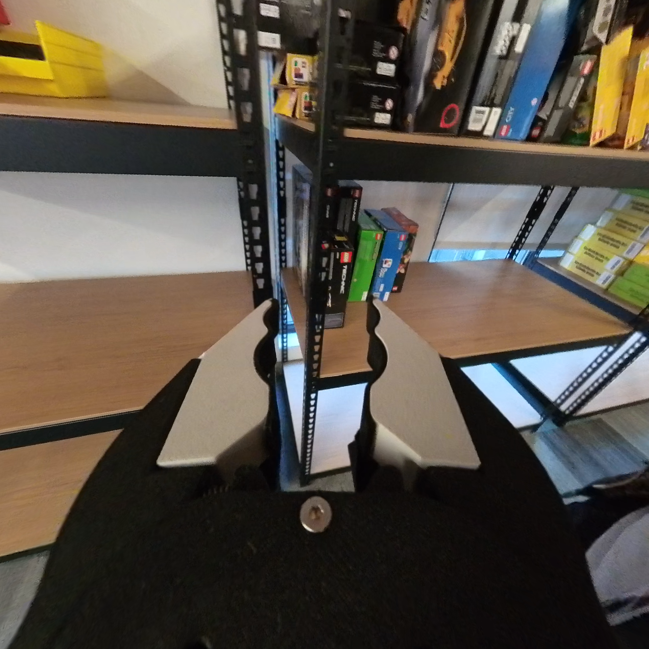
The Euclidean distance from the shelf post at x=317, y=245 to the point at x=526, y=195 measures 138.0 cm.
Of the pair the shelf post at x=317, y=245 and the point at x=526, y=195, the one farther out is the point at x=526, y=195.
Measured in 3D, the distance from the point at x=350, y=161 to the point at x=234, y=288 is 70.9 cm.
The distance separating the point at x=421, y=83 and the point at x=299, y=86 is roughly 21.8 cm.
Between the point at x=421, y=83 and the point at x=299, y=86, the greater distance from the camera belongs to the point at x=299, y=86.
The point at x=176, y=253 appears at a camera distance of 100.7 cm.
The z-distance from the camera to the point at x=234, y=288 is 100.4 cm.
